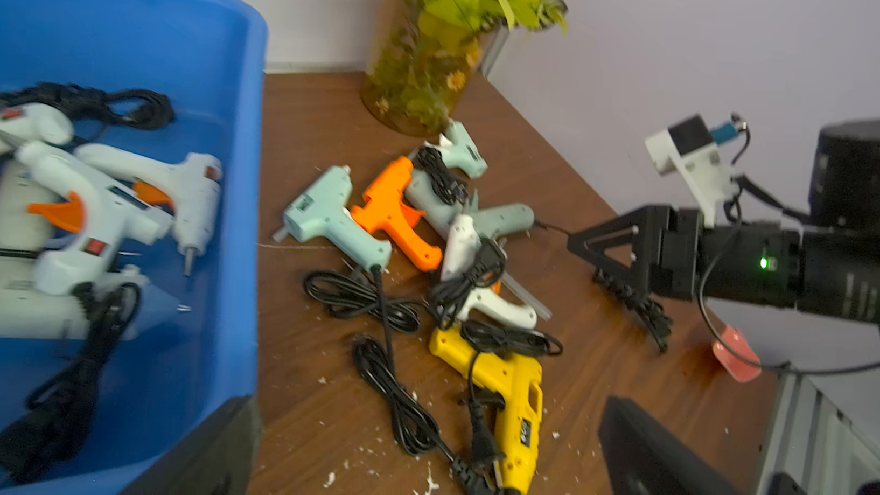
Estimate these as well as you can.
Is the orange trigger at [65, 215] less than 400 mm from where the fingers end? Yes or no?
Yes.

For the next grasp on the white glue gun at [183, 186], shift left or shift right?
left

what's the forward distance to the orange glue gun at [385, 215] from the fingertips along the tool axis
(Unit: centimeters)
28

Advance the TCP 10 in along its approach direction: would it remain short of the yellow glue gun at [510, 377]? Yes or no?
No.

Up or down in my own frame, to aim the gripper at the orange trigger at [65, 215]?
down

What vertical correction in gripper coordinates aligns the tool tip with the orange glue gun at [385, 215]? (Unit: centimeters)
11 down

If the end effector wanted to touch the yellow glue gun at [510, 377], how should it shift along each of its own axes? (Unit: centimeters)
8 right, 20 down, 17 forward

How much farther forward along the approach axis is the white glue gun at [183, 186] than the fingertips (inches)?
9

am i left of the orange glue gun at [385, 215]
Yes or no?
No.

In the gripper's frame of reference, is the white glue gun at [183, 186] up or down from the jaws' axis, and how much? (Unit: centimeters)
5 down

